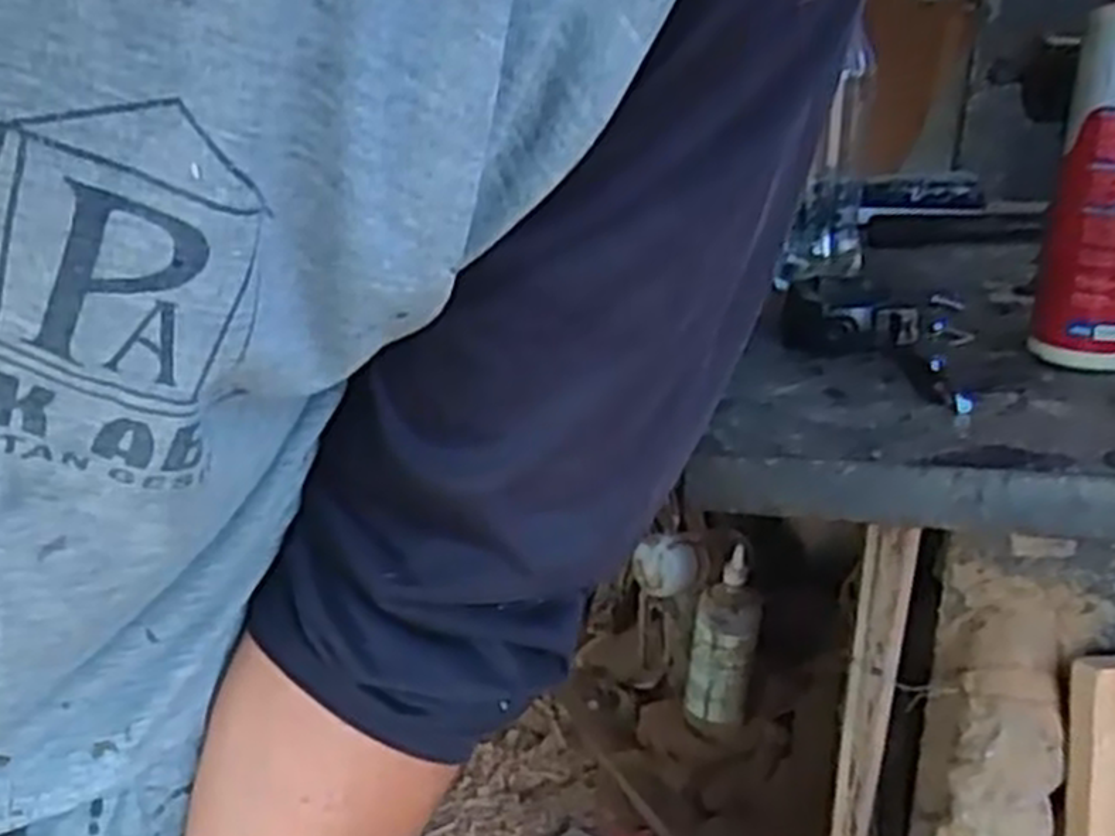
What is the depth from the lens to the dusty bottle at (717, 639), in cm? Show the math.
Opposite edges: (739, 542), (710, 735)
Actual size across the line of sight ≈ 28.0 cm
Size in pixels = √((739 - 710)² + (735 - 542)²) = 195 px
Focal length ≈ 1110 px
Depth = focal length · actual size / size in pixels = 1110 · 28.0 / 195 = 159.4 cm
